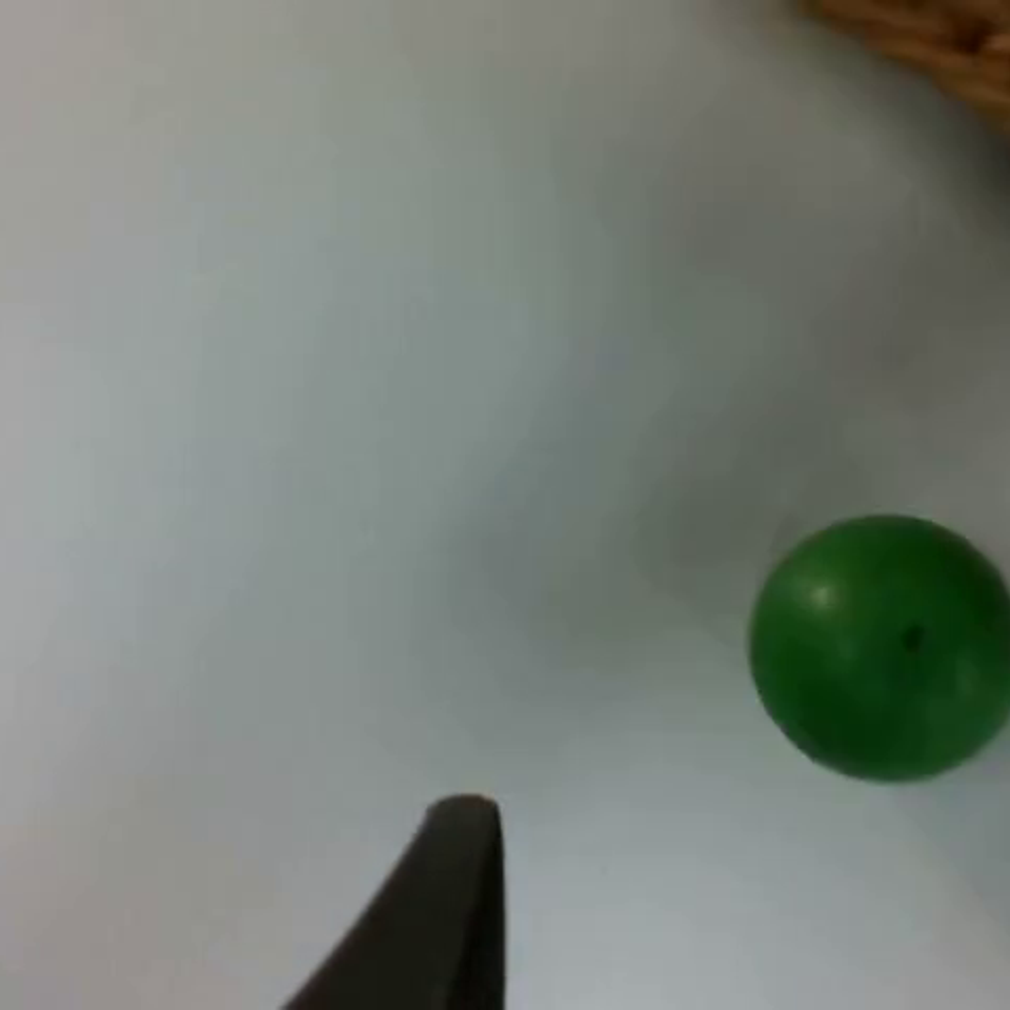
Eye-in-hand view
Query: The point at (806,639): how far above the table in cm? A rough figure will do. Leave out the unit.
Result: 3
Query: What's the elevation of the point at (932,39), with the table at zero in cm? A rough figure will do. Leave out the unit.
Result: 5
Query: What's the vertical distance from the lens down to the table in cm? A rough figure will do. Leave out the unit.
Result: 24
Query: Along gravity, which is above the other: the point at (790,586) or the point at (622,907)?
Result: point at (790,586)
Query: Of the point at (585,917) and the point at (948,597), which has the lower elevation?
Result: point at (585,917)
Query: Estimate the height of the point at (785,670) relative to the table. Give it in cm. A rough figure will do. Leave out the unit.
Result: 3
